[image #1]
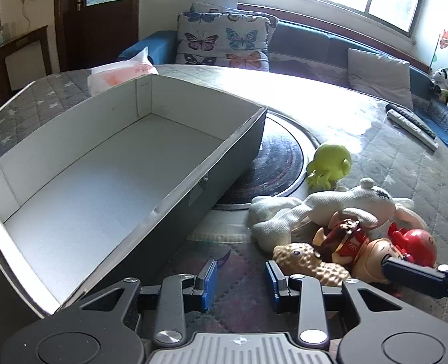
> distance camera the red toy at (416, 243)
175 millimeters
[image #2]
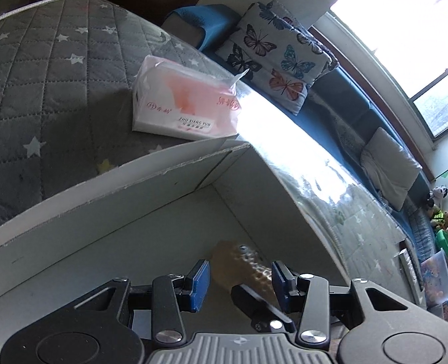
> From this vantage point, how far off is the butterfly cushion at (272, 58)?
1287 millimeters
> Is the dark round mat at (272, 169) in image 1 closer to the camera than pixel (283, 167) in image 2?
yes
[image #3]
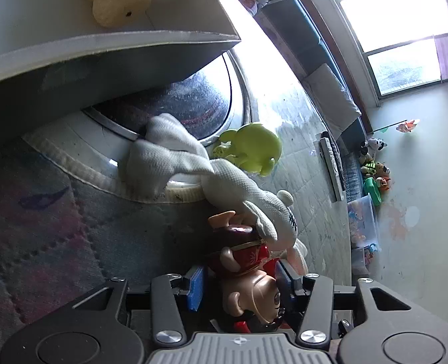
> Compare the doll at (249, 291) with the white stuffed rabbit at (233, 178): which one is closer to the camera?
the doll
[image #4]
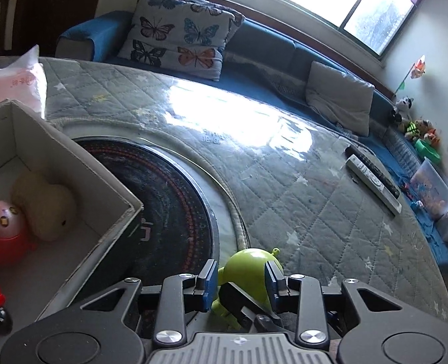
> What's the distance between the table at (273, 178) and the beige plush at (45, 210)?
268 millimeters
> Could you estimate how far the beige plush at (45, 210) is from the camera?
139 millimeters
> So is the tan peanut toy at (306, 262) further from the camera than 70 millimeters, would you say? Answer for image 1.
yes
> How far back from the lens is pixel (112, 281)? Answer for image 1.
121 millimeters
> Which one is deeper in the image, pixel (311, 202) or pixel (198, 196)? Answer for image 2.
pixel (311, 202)
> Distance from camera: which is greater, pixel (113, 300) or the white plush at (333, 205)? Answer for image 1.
the white plush at (333, 205)
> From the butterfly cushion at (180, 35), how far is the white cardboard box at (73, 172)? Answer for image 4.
1363 millimeters
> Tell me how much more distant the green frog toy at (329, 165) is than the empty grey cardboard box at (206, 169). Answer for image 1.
82 millimeters
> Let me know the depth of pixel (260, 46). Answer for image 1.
1441 millimeters
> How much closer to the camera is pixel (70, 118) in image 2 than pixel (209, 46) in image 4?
1083 millimeters
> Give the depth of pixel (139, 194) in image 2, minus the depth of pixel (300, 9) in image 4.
-1740 millimeters
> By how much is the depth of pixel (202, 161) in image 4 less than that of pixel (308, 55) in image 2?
984 millimeters
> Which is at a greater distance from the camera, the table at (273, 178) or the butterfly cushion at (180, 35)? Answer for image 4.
the butterfly cushion
